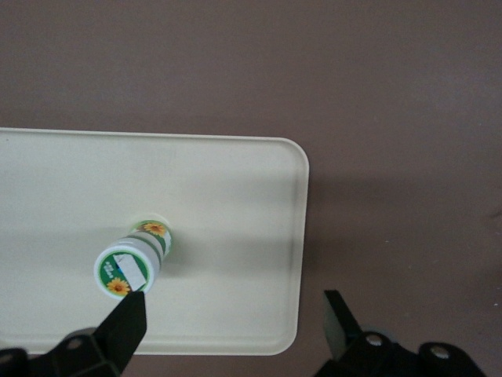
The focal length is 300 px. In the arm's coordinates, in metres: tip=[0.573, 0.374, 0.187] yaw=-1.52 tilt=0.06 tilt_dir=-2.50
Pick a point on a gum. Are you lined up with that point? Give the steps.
Gum: pixel (132, 261)
Where the gripper would land: (241, 205)
Error right in the picture ~ -0.097 m
Error up in the picture ~ -0.028 m
Picture right, in the arm's axes = (cos(yaw), sin(yaw)) = (cos(-1.52), sin(-1.52)) = (0.051, -0.999)
Picture up, in the arm's axes = (-sin(yaw), cos(yaw)) = (0.999, 0.051)
Move = error right * picture right + error up * picture up = -0.097 * (0.051, -0.999) + (-0.028) * (0.999, 0.051) = (-0.033, 0.095) m
Target = tip + move = (0.573, 0.374) + (-0.033, 0.095) = (0.540, 0.469) m
Length of the move = sqrt((-0.033)**2 + 0.095**2) = 0.101 m
Lined up (within 0.02 m)? 0.101 >= 0.02, so no
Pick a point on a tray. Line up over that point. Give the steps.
Tray: pixel (235, 196)
Where the gripper would land: (241, 205)
Error right in the picture ~ -0.006 m
Error up in the picture ~ 0.010 m
Picture right, in the arm's axes = (cos(yaw), sin(yaw)) = (cos(-1.52), sin(-1.52)) = (0.051, -0.999)
Picture up, in the arm's axes = (-sin(yaw), cos(yaw)) = (0.999, 0.051)
Move = error right * picture right + error up * picture up = -0.006 * (0.051, -0.999) + 0.010 * (0.999, 0.051) = (0.010, 0.007) m
Target = tip + move = (0.573, 0.374) + (0.010, 0.007) = (0.583, 0.381) m
Length of the move = sqrt(0.010**2 + 0.007**2) = 0.012 m
Already lined up (within 0.02 m)? 0.012 < 0.02, so yes
